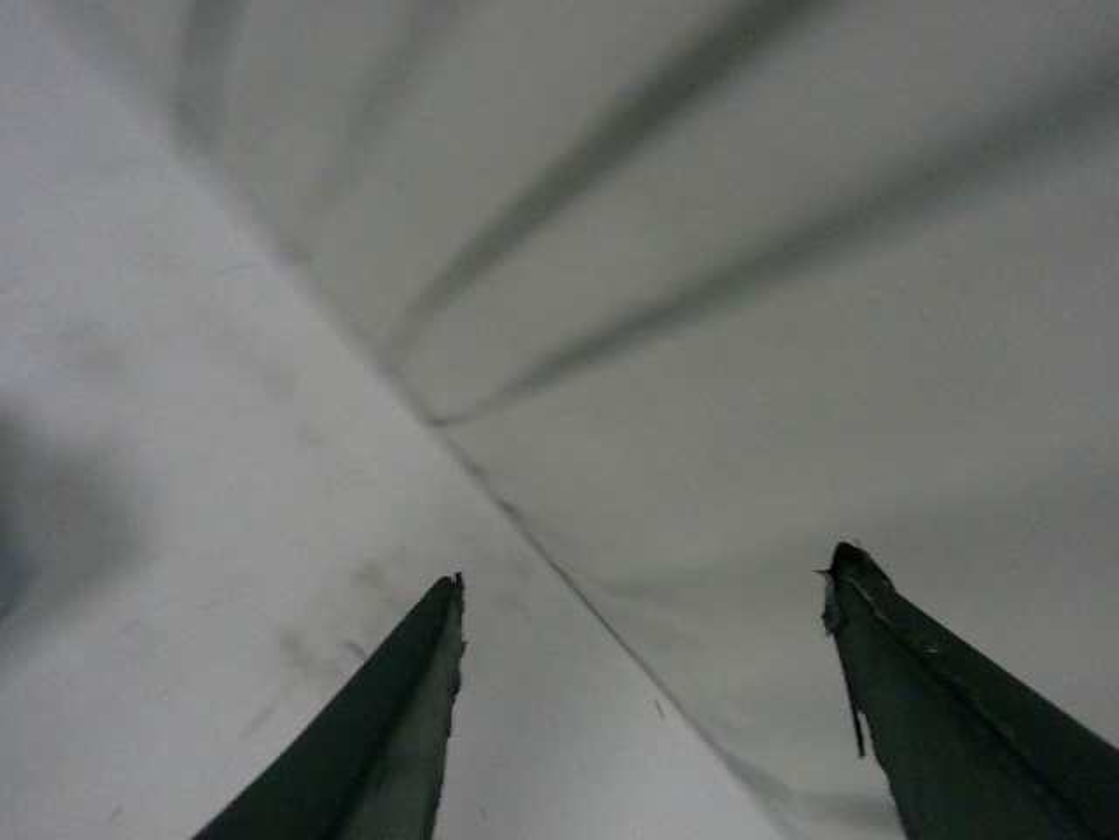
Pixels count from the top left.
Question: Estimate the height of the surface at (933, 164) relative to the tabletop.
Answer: Its height is 29.9 cm.

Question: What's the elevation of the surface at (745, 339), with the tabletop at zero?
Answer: Its height is 21.1 cm.

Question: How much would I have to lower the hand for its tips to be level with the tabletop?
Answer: I'd estimate 27.9 cm.

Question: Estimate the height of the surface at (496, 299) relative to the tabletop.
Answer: It's 8.8 cm up.

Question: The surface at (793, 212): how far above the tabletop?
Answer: It's 25.4 cm up.

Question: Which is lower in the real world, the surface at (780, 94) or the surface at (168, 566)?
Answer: The surface at (168, 566) is lower.

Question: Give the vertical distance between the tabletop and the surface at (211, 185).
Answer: It's 0.0 cm up.

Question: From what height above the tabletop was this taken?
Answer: It's 35.2 cm up.

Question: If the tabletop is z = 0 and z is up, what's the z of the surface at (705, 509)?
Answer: Its height is 14.1 cm.

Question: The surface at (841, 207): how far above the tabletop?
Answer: It's 26.9 cm up.

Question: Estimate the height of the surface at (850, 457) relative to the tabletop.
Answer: Its height is 22.6 cm.

